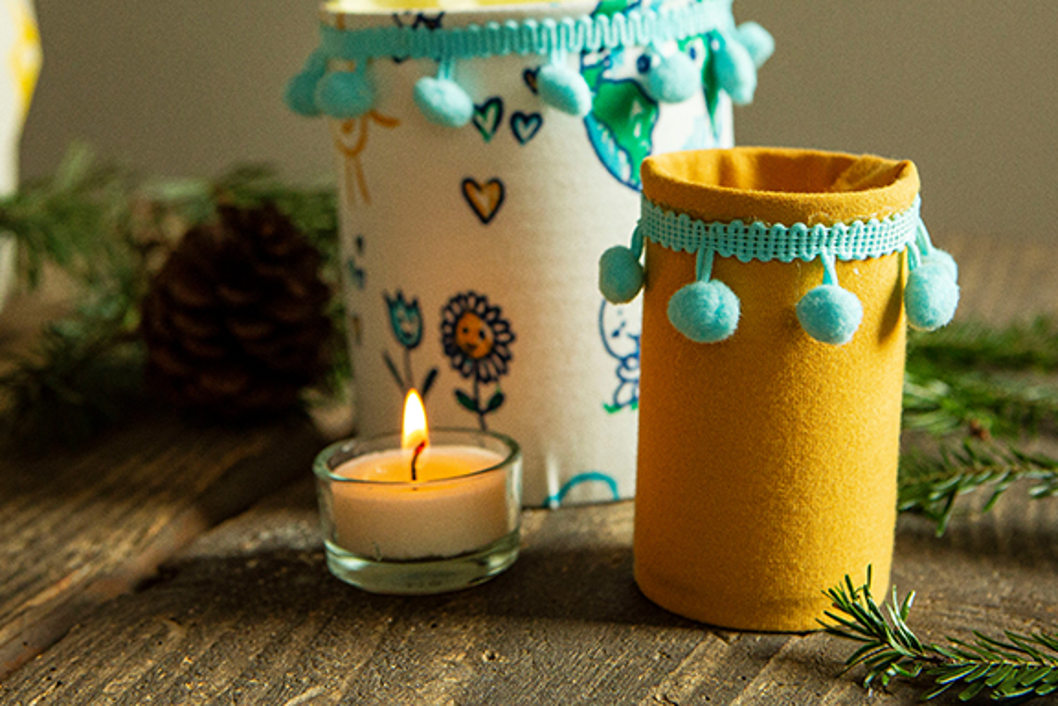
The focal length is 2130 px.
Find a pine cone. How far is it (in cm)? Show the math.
Position in the image: (237, 317)
Endpoints: (210, 414), (270, 206)
Apparent span = √((270 − 210)² + (414 − 206)²) = 216 px
True span ≈ 6.5 cm
Distance from the camera = focal length × true span / apparent span = 2130 × 6.5 / 216 = 64.1 cm
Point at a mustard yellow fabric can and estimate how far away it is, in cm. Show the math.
Position in the image: (774, 374)
Endpoints: (744, 627), (796, 149)
Apparent span = √((796 − 744)² + (627 − 149)²) = 481 px
True span ≈ 11.1 cm
Distance from the camera = focal length × true span / apparent span = 2130 × 11.1 / 481 = 49.2 cm
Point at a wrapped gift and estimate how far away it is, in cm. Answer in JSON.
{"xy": [511, 190], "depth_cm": 56.4}
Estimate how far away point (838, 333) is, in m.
0.48
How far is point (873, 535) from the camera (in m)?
0.50
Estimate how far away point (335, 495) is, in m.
0.52
